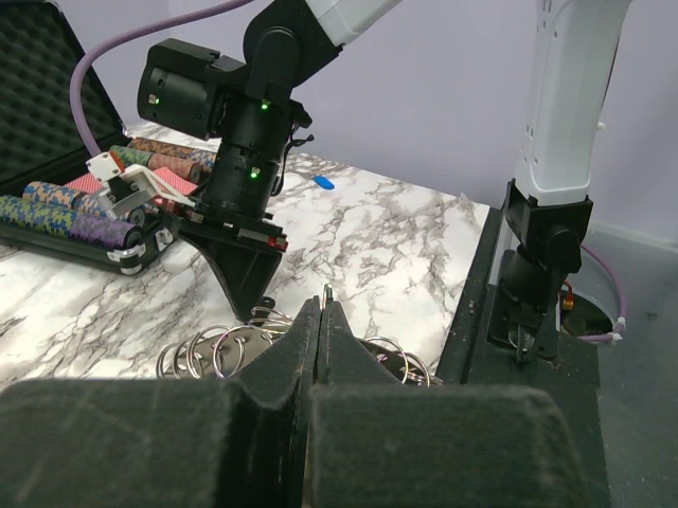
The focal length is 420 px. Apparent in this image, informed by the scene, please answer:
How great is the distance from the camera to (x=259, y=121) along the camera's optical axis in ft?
1.11

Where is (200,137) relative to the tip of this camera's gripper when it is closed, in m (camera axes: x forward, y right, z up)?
(0.202, -0.114, 0.122)

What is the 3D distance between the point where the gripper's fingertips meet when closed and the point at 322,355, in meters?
0.05

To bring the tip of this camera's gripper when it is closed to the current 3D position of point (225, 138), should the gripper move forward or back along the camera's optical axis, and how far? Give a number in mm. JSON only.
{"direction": "forward", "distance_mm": 200}

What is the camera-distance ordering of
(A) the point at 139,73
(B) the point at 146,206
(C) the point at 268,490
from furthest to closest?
1. (A) the point at 139,73
2. (B) the point at 146,206
3. (C) the point at 268,490

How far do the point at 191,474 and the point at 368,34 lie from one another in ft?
2.60

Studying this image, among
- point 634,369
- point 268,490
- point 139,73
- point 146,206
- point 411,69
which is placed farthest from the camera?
point 139,73

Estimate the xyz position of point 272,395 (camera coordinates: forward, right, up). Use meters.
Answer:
(0.069, -0.012, -0.023)

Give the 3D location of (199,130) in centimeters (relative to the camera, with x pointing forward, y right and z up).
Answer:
(34.5, -11.9, 10.7)

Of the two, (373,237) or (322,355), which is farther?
(373,237)

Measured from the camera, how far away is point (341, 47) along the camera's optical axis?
319mm

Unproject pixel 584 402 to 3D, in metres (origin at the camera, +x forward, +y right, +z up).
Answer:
(0.389, 0.230, -0.136)

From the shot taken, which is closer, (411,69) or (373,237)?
(373,237)

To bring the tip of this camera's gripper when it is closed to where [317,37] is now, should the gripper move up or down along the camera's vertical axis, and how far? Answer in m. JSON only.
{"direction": "up", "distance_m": 0.186}

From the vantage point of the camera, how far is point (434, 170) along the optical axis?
30.91 inches

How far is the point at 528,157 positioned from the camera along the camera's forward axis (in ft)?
1.33

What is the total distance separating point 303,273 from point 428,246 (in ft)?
0.64

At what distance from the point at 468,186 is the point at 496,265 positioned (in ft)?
0.81

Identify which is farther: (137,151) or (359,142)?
(359,142)

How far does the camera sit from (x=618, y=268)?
1.958 feet

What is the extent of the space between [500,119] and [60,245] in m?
0.66

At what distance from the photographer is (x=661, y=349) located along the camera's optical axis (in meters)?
0.46

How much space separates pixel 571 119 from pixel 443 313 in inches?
9.22

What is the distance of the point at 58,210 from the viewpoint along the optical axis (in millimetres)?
471

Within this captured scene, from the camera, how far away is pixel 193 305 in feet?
1.44

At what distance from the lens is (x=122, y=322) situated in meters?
0.41

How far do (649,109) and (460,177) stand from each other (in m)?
0.29
